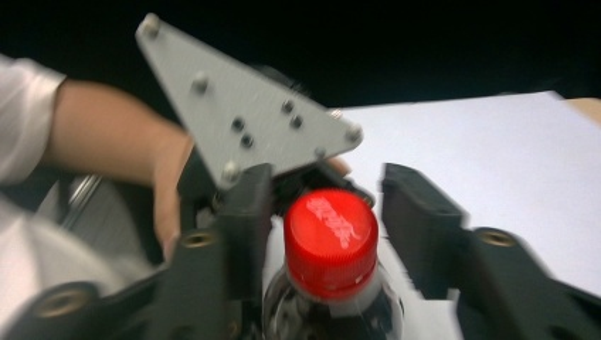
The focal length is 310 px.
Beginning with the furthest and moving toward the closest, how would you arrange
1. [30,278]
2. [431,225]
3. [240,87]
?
1. [30,278]
2. [240,87]
3. [431,225]

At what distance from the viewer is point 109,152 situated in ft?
0.999

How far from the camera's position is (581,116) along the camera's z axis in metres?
0.457

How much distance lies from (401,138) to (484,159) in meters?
0.109

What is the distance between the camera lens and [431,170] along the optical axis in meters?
0.392

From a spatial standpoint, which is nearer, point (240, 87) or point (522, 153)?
point (240, 87)

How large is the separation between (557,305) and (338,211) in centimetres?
5.3

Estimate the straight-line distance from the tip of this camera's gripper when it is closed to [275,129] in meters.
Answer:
0.035

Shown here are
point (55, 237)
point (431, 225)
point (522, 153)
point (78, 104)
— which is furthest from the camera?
point (522, 153)

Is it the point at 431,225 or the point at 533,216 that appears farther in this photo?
the point at 533,216

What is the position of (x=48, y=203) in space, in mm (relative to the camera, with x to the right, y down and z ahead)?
(-1081, 141, 1317)

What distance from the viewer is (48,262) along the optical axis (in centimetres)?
23.9

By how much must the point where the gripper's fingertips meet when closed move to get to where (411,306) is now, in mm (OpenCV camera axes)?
(89, 111, 155)

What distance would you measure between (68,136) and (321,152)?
0.997ft

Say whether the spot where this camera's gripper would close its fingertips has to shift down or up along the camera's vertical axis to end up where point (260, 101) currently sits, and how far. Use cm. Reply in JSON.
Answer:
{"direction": "up", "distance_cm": 3.7}

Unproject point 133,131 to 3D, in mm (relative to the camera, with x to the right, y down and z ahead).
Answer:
(-164, -39, 303)

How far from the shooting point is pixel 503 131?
0.443 metres

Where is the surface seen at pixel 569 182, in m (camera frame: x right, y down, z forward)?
(0.320, 0.013, 0.362)

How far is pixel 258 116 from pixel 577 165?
1.459 feet

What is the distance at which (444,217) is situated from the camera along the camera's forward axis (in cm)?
7.2

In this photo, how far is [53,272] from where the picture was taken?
235mm

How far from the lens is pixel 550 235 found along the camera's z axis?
310 millimetres

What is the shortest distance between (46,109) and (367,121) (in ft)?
1.320

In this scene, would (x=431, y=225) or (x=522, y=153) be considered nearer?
(x=431, y=225)

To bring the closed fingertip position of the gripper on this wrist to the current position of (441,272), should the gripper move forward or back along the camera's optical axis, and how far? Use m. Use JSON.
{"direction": "back", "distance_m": 0.036}

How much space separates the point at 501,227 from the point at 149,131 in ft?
1.225

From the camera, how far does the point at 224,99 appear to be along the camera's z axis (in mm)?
129
